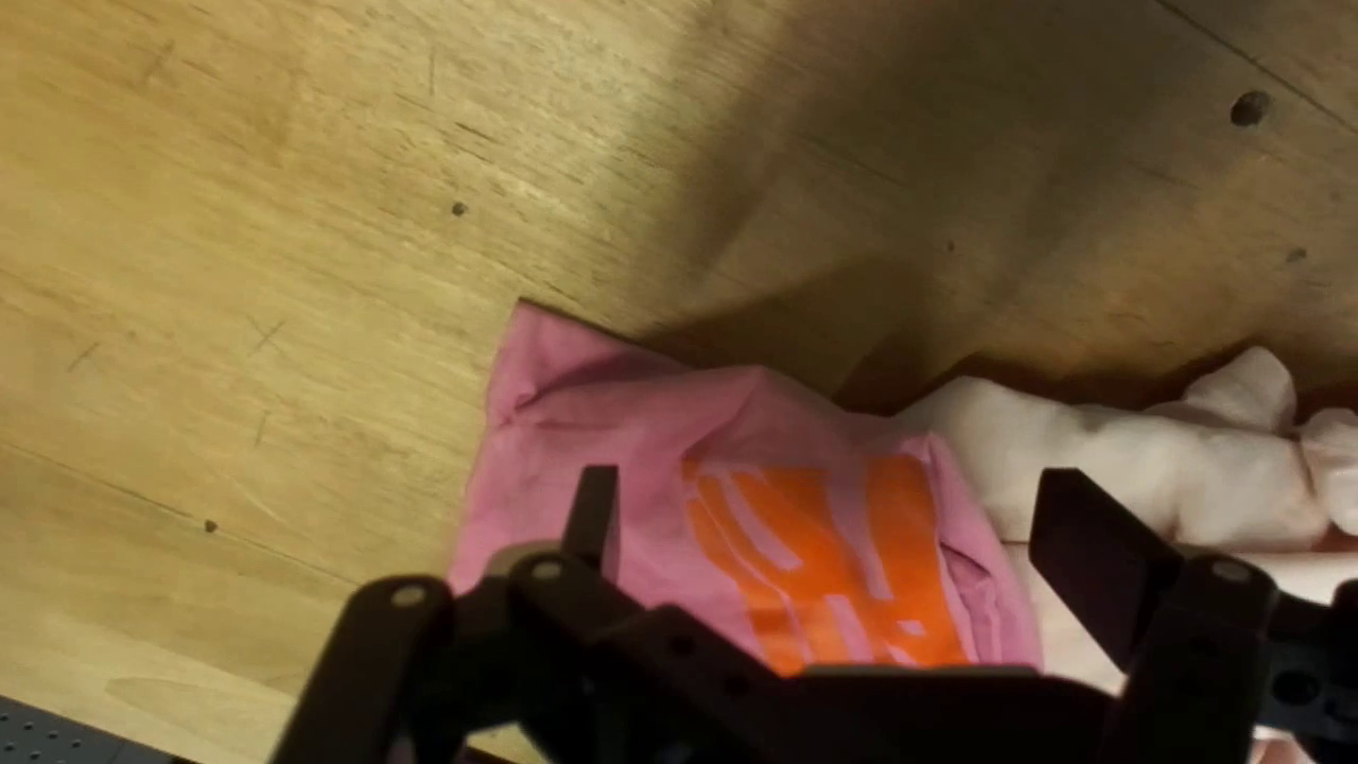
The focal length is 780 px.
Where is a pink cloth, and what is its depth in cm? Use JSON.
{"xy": [808, 534], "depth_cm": 20.2}
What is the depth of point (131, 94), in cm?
22.9
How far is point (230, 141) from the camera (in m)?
0.233
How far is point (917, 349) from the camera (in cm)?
25.4
